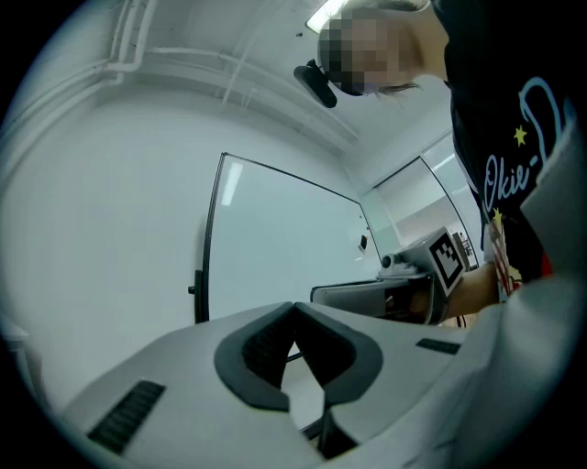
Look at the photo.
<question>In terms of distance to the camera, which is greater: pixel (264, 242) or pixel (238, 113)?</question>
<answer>Pixel (238, 113).</answer>
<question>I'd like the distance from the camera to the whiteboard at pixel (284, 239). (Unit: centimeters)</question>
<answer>52.3cm.</answer>
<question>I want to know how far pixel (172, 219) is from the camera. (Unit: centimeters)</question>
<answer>54.3cm.</answer>
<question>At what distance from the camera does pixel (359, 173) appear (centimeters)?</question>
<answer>201.9cm.</answer>
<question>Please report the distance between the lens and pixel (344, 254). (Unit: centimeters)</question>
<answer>69.1cm.</answer>
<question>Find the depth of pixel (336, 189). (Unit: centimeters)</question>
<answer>160.5cm.</answer>
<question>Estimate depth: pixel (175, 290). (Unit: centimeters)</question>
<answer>44.6cm.</answer>
